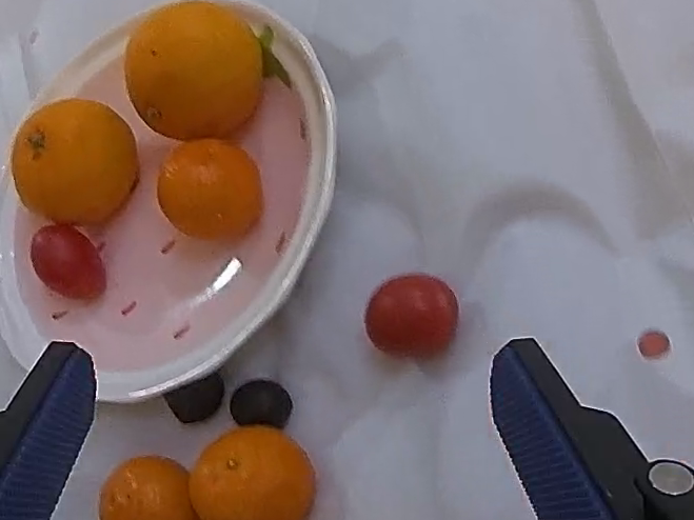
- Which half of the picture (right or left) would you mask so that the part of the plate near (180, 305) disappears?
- Left
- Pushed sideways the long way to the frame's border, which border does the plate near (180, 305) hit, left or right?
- Right
